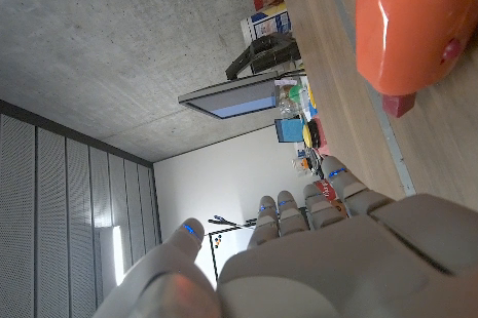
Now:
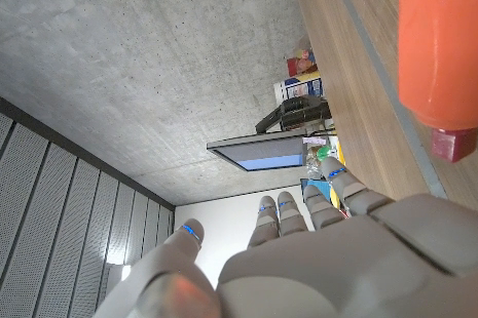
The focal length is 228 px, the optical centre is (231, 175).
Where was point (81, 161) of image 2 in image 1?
[41, 130]
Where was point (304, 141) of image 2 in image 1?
[276, 83]
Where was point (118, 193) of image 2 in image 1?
[90, 158]
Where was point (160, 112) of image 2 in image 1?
[119, 64]
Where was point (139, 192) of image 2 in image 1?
[112, 154]
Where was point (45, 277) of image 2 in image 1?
[36, 253]
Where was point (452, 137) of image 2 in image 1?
[397, 99]
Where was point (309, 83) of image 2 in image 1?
[277, 18]
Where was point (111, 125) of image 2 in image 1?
[66, 86]
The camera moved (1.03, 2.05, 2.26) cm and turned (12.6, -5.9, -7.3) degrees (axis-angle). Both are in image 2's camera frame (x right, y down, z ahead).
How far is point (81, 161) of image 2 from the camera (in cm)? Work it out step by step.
In image 1: (41, 130)
Lens distortion: small
Corrected for the turn = (41, 130) rotated by (-12.6, 5.9, 7.3) degrees = (86, 162)
Disparity in x = 86 − 81 = 5 px, too small to triangulate
Depth ≈ 165.0 cm
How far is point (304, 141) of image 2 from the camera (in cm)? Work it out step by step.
In image 1: (276, 83)
Lens distortion: small, but non-square pixels can throw off triangulation
Depth ≈ 84.0 cm
